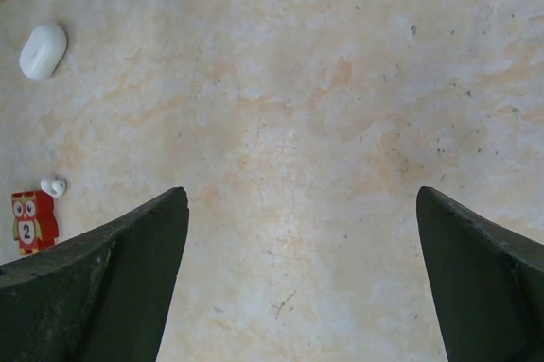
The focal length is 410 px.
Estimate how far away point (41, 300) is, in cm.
6.6
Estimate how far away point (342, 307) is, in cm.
30.6
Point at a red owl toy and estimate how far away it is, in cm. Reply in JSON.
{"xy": [33, 220], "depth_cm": 44.1}
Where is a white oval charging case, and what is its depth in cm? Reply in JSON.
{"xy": [43, 49], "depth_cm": 41.9}
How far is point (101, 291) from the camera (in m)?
0.085
